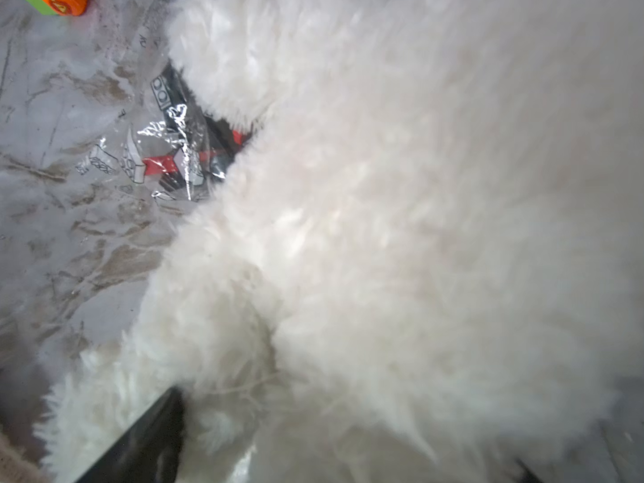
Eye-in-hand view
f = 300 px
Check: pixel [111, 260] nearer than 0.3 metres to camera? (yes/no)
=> Yes
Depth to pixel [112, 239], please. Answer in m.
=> 0.165
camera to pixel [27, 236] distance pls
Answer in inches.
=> 7.0
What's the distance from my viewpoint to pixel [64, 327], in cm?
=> 16.4
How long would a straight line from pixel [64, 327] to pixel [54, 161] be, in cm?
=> 9.7
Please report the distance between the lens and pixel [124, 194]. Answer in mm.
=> 168
